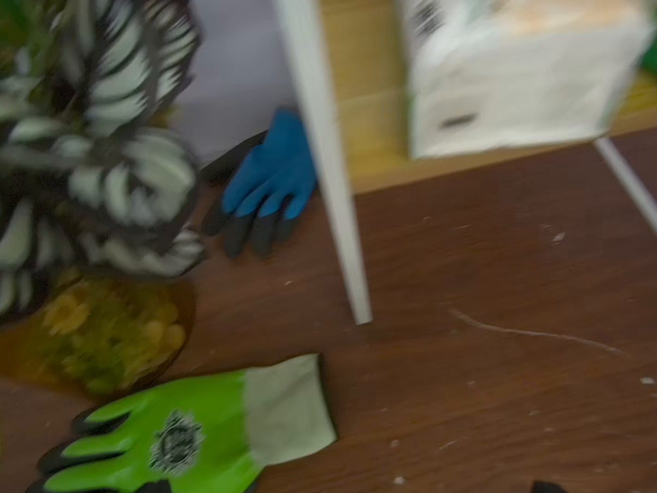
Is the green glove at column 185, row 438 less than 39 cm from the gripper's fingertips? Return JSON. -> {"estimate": true}
